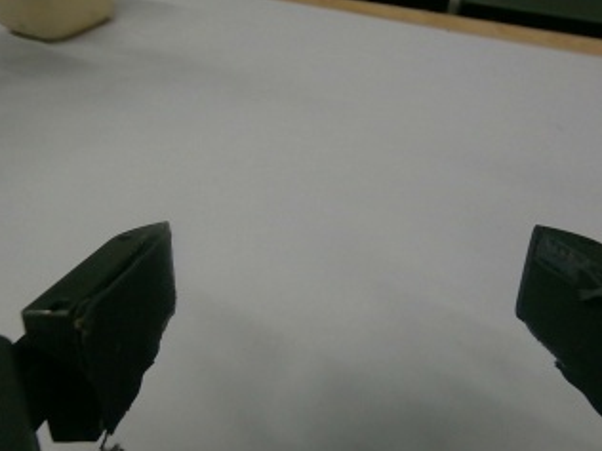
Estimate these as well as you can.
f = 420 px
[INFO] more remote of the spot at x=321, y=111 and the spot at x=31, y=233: The spot at x=321, y=111.
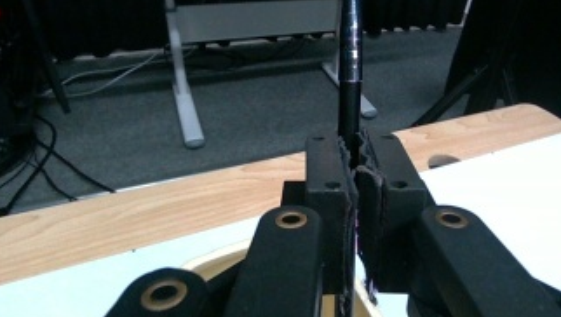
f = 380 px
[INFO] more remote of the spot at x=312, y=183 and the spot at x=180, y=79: The spot at x=180, y=79.
